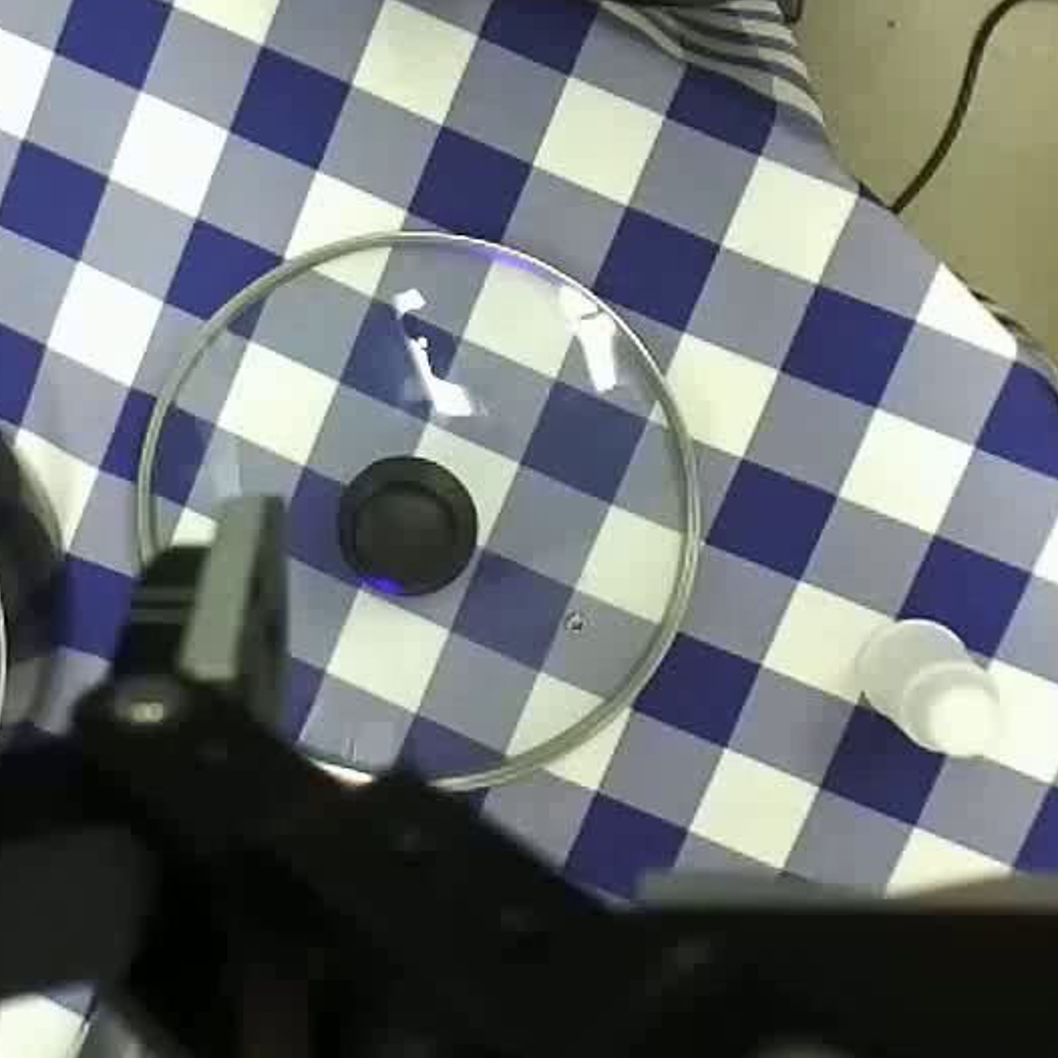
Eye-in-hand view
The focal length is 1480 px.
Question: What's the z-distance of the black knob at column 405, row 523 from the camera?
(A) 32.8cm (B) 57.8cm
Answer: (B)

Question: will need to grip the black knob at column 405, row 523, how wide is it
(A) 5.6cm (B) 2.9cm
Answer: (A)

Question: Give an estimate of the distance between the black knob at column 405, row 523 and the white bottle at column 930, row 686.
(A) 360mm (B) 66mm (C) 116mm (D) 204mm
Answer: (D)

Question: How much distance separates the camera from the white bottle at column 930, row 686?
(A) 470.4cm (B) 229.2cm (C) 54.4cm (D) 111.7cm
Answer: (C)

